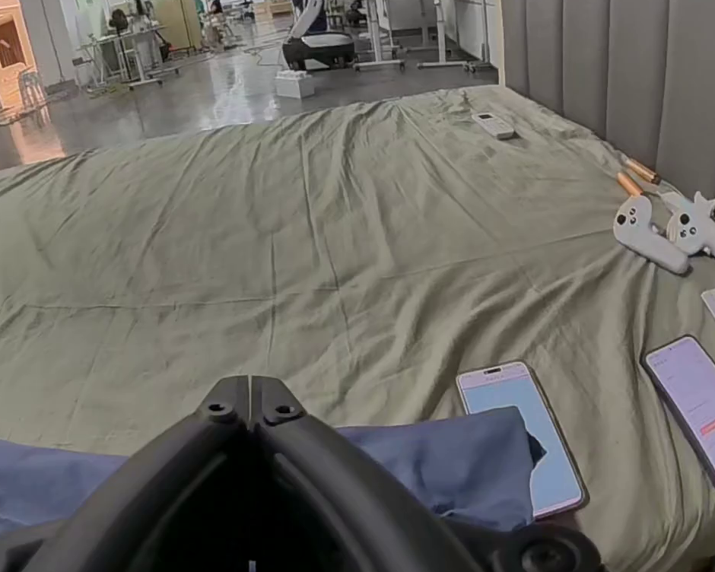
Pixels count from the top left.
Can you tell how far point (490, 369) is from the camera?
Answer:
39.8 cm.
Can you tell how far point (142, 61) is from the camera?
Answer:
478.1 cm.
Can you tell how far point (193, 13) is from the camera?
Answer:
538.6 cm.
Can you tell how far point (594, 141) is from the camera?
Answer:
74.9 cm.
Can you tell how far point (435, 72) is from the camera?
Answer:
340.3 cm.
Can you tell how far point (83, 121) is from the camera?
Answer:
360.9 cm.
